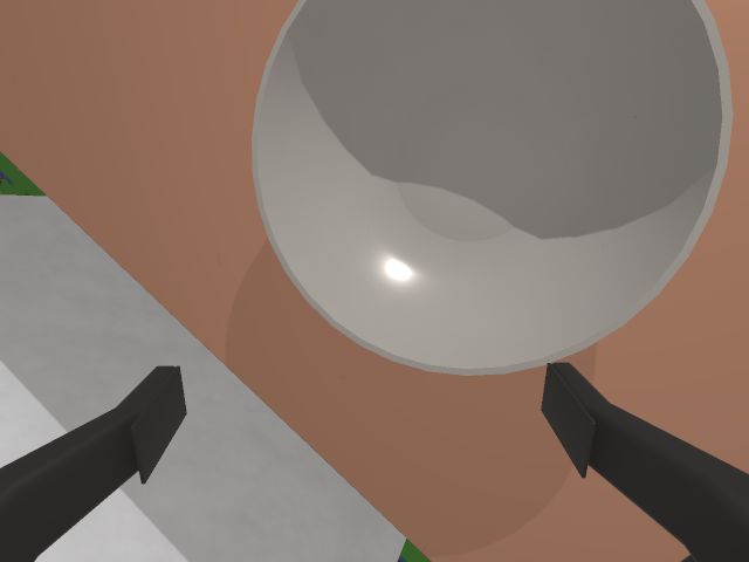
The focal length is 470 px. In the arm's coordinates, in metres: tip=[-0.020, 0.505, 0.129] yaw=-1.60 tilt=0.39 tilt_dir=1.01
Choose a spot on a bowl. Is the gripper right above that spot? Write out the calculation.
Bowl: at (488, 169)
Where the gripper would land: (431, 320)
Offset right in the image ≈ 0.023 m
Offset up in the image ≈ 0.073 m
Image right, in the arm's axes = (cos(yaw), sin(yaw)) = (cos(-1.60), sin(-1.60)) = (-0.029, -1.000)
Image up, in the arm's axes = (-sin(yaw), cos(yaw)) = (1.000, -0.029)
Move = offset right × image right + offset up × image up = 0.023 × (-0.029, -1.000) + 0.073 × (1.000, -0.029) = (0.072, -0.025) m
Target = tip + move = (-0.020, 0.505) + (0.072, -0.025) = (0.052, 0.480) m
Distance to move = √(0.072² + (-0.025)²) = 0.076 m
Lined up (within 0.02 m)? 0.076 ≥ 0.02, so no
